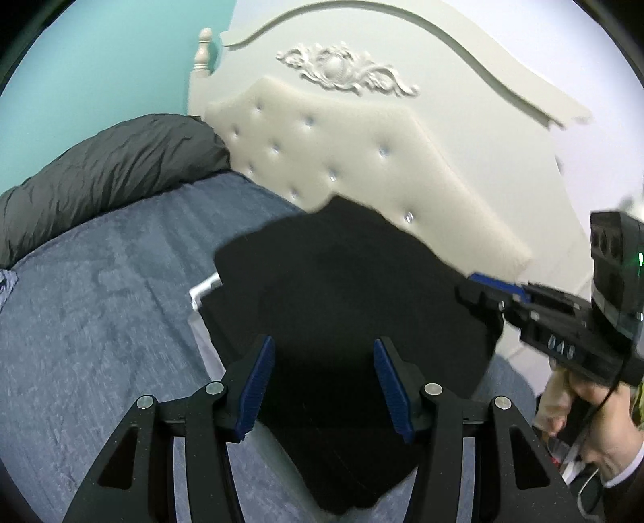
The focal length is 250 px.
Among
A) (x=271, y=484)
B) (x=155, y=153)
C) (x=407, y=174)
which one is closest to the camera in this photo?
(x=271, y=484)

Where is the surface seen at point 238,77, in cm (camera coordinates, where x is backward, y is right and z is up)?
(-55.2, -25.8, 60.4)

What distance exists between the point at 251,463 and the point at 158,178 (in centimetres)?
71.9

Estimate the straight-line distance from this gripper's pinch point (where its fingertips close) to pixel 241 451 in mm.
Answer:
261

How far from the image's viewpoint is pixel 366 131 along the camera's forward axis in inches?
16.77

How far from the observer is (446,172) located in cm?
37.0

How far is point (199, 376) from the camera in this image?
12.58 inches

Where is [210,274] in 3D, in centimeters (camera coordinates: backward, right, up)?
(-45.9, -22.2, 0.0)

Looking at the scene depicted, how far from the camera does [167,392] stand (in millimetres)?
286

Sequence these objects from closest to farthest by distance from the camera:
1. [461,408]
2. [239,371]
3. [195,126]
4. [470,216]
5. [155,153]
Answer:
[461,408] < [239,371] < [470,216] < [155,153] < [195,126]

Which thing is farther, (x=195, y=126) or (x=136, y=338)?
(x=195, y=126)

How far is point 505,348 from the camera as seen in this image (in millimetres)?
412

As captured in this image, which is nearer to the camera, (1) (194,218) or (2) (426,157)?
(2) (426,157)

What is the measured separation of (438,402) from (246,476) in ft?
1.015

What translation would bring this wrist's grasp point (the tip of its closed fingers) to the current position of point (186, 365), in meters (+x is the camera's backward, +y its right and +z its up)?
(-0.195, -0.211, -0.107)

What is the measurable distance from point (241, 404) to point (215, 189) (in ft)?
2.284

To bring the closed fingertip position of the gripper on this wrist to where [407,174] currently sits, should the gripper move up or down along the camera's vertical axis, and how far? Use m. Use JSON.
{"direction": "up", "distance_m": 0.221}

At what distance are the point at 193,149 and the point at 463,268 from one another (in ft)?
2.524

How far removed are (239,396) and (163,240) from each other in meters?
0.553

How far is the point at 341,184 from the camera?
1.690ft

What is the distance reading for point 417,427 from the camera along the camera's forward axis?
59mm

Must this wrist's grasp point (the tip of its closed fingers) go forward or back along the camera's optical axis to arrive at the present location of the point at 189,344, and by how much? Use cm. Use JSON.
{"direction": "forward", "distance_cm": 22.2}

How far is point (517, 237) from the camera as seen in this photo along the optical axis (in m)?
0.333

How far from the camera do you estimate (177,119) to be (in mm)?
594

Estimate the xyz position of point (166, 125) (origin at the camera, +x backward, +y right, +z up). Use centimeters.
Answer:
(-55.9, -49.0, 46.6)

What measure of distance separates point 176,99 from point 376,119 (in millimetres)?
830

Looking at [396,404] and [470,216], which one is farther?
[470,216]
